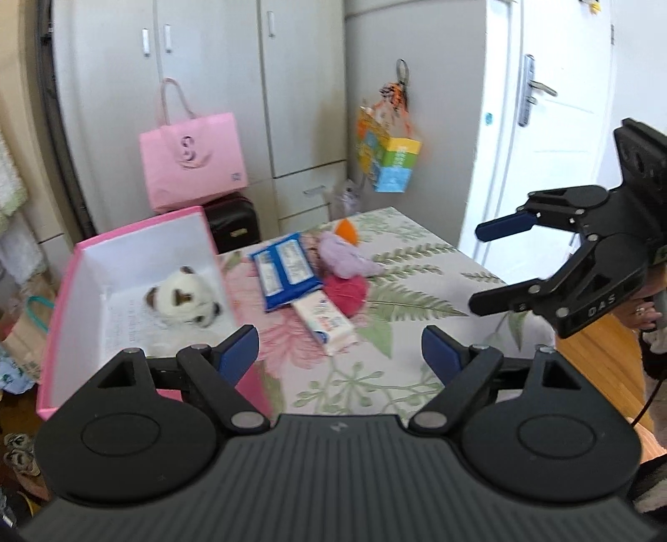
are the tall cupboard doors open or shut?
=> Shut
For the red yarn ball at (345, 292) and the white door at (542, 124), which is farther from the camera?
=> white door
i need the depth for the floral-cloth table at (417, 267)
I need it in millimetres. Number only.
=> 471
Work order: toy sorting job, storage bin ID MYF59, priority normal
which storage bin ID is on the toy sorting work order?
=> MYF59
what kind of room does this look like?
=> It looks like a room in a home, with pale cupboards and a wooden floor.
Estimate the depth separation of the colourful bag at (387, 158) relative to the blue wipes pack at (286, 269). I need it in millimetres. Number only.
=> 455
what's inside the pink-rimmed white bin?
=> A white plush toy with dark patches is in the bin.
